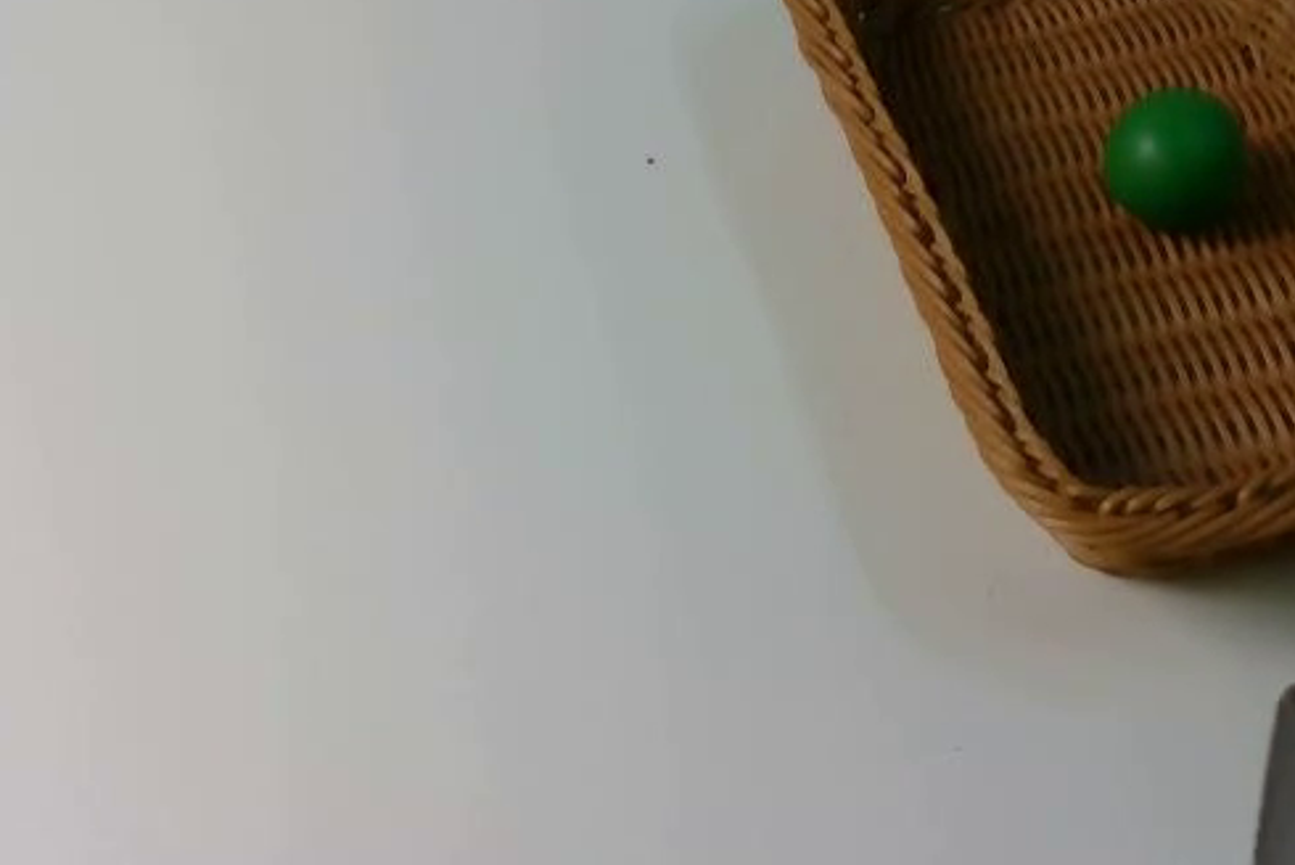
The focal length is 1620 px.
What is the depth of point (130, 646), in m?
0.450
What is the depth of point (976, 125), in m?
0.562
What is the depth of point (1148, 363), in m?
0.493
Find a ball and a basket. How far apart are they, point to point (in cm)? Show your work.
Ball: pixel (1174, 157), depth: about 50.2 cm
Basket: pixel (891, 141), depth: about 48.4 cm
Difference in the image plane: about 8.8 cm
Depth difference = 50.2 - 48.4 = 1.8 cm
Distance = sqrt(difference in the image plane^2 + depth difference^2) = sqrt(8.8^2 + 1.8^2) = 9.0 cm
